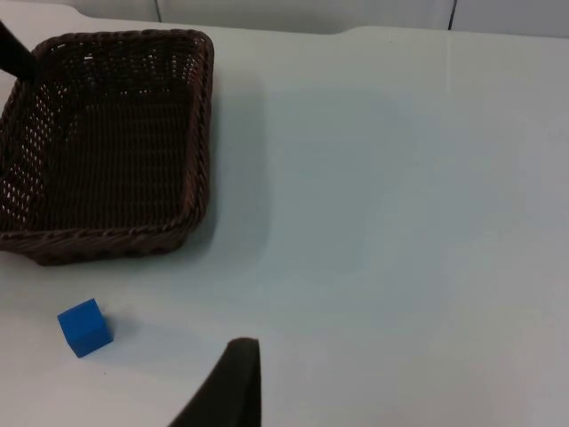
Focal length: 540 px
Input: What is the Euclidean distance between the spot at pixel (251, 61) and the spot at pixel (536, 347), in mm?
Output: 463
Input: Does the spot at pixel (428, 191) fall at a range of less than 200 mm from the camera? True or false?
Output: false
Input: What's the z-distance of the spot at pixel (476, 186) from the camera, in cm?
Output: 53.3
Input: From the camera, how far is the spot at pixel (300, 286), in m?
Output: 0.461
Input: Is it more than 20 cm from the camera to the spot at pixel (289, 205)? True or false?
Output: true
